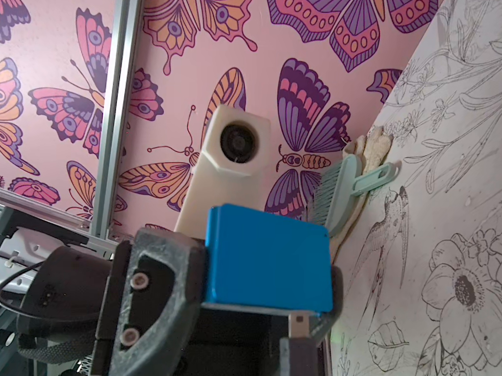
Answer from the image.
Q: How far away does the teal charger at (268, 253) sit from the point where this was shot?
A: 9.9 cm
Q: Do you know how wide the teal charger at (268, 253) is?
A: 2.8 cm
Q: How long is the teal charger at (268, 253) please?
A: 4.0 cm
